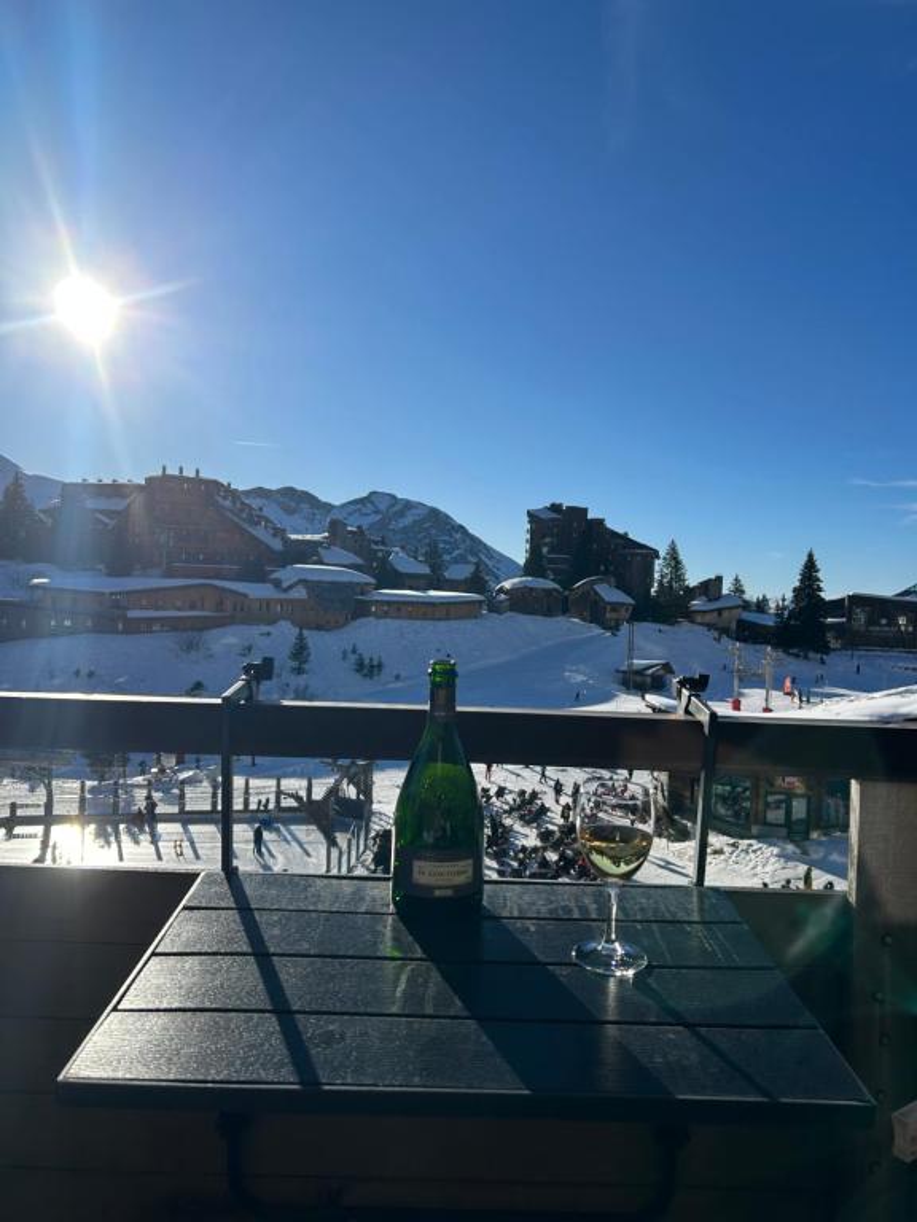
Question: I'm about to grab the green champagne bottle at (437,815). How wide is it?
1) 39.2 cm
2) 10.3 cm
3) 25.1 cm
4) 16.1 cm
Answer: 2

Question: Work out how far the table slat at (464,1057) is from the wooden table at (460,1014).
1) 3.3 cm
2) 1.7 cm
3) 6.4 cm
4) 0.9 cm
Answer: 3

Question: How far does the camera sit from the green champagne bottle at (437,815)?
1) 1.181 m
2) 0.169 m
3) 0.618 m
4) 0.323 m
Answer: 1

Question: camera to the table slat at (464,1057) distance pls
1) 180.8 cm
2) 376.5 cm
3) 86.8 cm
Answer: 3

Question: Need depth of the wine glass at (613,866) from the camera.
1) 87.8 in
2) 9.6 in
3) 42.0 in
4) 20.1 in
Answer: 3

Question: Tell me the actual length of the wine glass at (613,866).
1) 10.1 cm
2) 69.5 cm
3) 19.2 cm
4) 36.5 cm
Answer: 3

